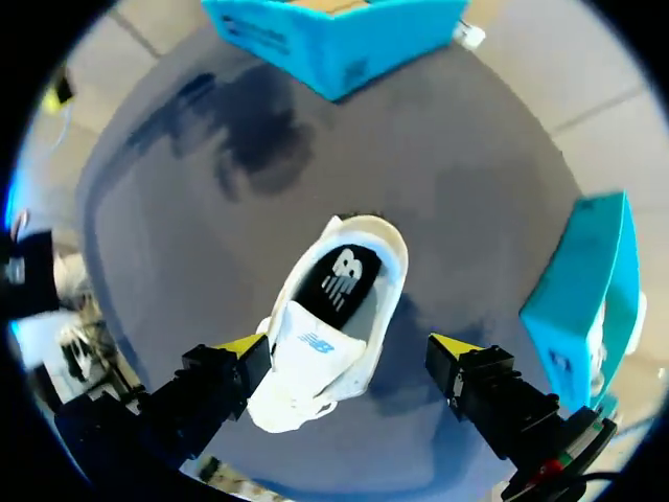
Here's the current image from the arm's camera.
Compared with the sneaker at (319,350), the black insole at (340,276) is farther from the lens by 6 cm.
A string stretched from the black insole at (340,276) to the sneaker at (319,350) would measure 8 cm.
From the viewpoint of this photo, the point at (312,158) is 25 cm away.
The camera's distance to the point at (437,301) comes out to 26 cm.
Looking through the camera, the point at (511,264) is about 26 cm away.
